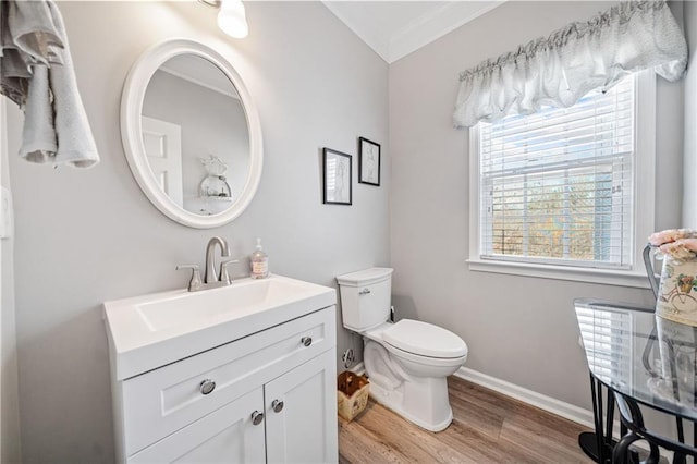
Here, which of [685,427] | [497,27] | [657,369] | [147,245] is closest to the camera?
[657,369]

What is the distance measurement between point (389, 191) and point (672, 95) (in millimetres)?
1561

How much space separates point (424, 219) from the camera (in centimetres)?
202

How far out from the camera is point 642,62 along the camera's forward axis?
1.16 m

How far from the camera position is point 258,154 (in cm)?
130

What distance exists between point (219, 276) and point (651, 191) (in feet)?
6.84

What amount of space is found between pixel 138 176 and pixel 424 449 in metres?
1.78

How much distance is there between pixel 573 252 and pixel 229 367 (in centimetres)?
182

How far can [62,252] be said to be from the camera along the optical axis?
32.8 inches

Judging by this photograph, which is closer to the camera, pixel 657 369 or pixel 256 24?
pixel 657 369

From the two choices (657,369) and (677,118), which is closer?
(657,369)

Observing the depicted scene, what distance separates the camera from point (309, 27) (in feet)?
5.19

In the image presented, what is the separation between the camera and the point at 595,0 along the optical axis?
1.32 meters

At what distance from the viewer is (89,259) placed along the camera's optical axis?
2.88ft

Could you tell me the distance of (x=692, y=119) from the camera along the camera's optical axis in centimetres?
107

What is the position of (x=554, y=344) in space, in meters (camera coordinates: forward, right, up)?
(1.51, 1.22, -0.67)

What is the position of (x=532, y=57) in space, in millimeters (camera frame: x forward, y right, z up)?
(1490, 1066, 1015)

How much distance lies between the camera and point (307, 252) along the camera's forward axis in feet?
5.16

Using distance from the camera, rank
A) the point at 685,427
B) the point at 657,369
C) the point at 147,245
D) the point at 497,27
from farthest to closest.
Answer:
the point at 497,27, the point at 685,427, the point at 147,245, the point at 657,369

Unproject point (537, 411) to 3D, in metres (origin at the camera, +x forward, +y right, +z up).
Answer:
(1.54, 1.14, -1.08)

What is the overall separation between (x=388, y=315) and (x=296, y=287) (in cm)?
97

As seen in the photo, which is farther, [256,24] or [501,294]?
[501,294]

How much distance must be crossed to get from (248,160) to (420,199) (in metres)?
1.31
